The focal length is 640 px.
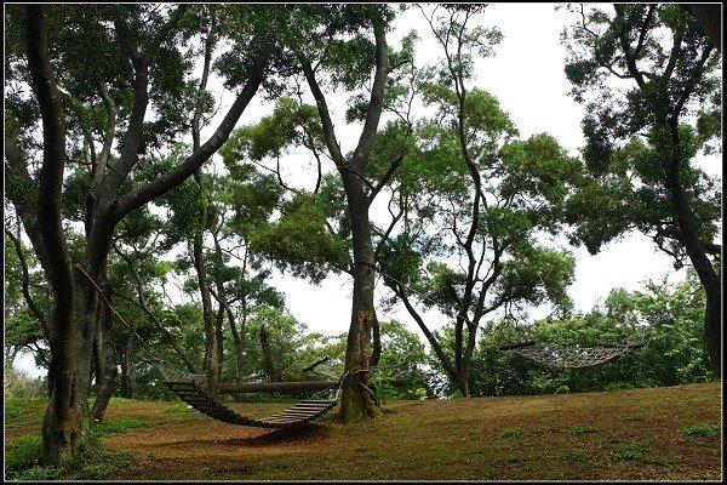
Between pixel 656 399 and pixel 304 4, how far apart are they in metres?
5.17

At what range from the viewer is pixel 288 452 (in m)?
5.38

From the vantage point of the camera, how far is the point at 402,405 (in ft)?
29.4

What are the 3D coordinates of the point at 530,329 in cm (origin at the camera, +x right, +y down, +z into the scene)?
(313, 163, 1208)

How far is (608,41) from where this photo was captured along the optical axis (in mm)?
7914

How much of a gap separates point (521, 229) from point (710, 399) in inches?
194

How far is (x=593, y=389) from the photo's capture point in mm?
10406

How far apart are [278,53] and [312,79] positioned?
1767mm

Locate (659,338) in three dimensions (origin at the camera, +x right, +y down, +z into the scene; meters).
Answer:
(4.66, 1.51, 10.11)

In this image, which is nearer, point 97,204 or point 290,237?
point 97,204

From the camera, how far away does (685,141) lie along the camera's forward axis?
7965mm

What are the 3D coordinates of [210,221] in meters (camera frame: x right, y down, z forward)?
(-2.64, -0.37, 11.09)

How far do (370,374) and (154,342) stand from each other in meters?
10.5

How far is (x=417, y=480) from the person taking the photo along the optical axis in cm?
380

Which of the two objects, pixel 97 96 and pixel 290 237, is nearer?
pixel 97 96

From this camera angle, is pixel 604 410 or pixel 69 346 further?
pixel 604 410

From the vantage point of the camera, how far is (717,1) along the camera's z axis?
8.70ft

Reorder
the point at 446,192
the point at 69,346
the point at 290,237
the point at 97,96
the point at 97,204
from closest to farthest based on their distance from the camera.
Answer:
1. the point at 69,346
2. the point at 97,204
3. the point at 97,96
4. the point at 290,237
5. the point at 446,192

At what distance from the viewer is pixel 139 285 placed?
1189 centimetres

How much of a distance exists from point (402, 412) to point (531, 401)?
156 cm

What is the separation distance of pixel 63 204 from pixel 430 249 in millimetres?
6270

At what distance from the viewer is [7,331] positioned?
1557 centimetres

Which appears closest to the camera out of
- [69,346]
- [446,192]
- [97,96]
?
[69,346]
